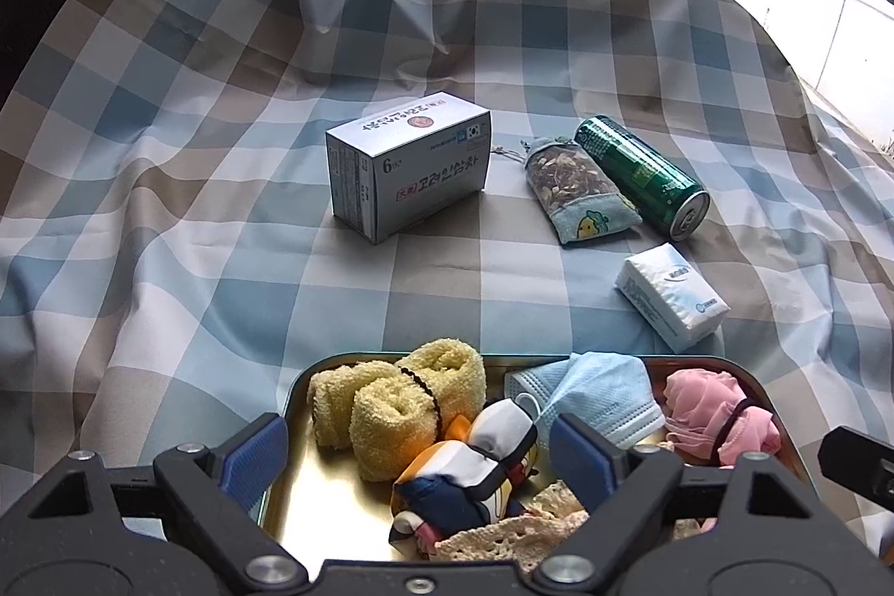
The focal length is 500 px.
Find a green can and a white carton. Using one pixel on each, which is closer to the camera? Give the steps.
Green can: at (666, 194), depth ~ 38.4 cm
White carton: at (400, 164), depth ~ 34.5 cm
Depths: 34.5 < 38.4
Answer: white carton
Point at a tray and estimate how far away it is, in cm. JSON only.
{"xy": [318, 508], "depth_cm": 24.8}
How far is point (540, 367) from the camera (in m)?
0.287
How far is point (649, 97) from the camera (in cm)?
58.4
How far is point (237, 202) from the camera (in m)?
0.413
